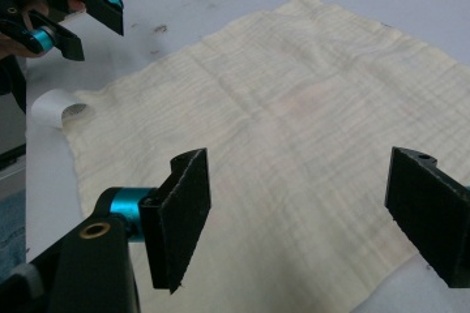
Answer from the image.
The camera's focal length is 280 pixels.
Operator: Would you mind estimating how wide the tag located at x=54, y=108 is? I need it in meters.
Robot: 0.035
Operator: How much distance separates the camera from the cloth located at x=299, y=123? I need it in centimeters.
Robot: 20.6
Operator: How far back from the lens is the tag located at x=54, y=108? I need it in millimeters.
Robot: 233
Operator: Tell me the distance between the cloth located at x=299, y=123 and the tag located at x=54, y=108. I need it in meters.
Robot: 0.203
